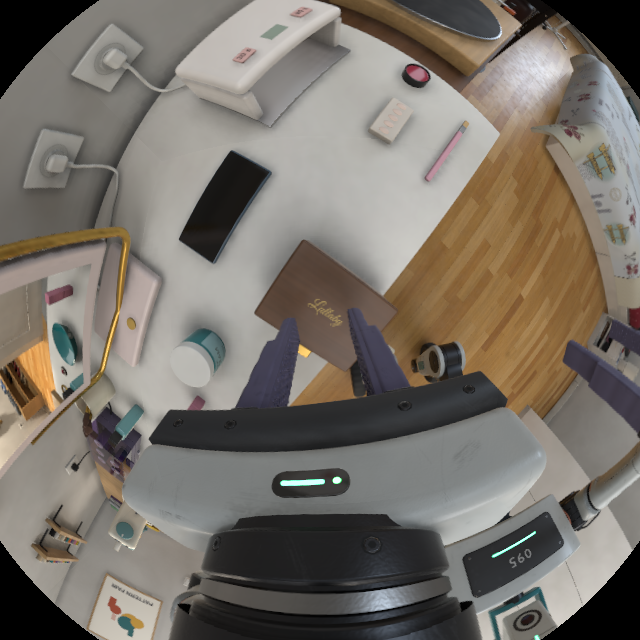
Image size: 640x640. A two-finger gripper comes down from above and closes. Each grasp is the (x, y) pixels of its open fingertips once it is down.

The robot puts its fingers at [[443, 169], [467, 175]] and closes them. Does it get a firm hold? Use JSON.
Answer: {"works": false, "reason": "misses"}

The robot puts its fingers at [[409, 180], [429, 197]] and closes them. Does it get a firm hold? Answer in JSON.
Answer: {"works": false, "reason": "misses"}

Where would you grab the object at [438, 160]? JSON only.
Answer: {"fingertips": [[439, 141], [455, 155]]}

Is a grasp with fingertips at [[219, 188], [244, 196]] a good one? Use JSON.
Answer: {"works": false, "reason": "too_narrow"}

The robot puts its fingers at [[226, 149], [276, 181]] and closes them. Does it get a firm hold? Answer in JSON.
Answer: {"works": false, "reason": "off_balance"}

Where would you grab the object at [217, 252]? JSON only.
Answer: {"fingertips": [[199, 192], [248, 222]]}

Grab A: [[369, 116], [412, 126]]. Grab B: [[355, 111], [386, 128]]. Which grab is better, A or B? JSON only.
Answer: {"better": "A", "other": "finger_hits_object"}

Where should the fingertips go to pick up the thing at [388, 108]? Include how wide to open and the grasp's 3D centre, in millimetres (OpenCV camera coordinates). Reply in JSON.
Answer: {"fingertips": [[372, 110], [407, 133]], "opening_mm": 57, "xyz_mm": [93, -263, 222]}

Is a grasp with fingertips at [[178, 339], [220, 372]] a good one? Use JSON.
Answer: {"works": true}

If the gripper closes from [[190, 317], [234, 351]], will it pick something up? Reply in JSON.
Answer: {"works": false, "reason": "slips"}

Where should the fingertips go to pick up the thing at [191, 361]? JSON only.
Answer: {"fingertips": [[178, 335], [220, 376]]}

